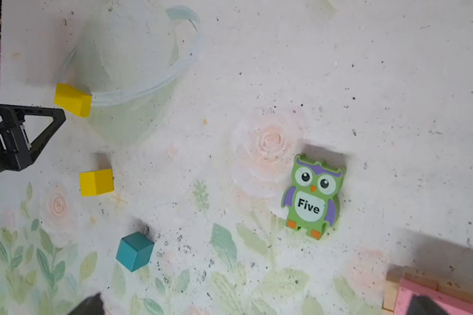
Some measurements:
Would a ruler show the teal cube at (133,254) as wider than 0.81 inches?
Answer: yes
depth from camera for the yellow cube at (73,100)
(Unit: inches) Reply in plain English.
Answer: Relative to the camera, the yellow cube at (73,100) sits at a depth of 18.0 inches.
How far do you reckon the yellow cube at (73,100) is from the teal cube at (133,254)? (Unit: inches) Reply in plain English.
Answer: The 3D distance between the yellow cube at (73,100) and the teal cube at (133,254) comes to 8.8 inches.
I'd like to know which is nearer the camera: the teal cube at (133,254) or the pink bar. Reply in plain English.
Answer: Out of the teal cube at (133,254) and the pink bar, closest to the camera is the pink bar.
